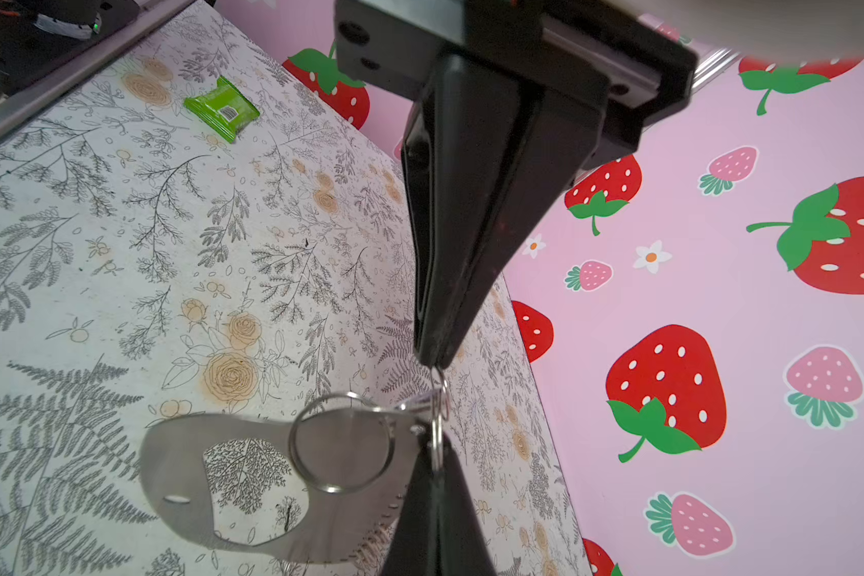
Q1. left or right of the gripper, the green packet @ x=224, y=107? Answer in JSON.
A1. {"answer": "left"}

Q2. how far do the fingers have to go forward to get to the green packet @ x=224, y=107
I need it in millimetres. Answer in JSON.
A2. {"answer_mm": 367}

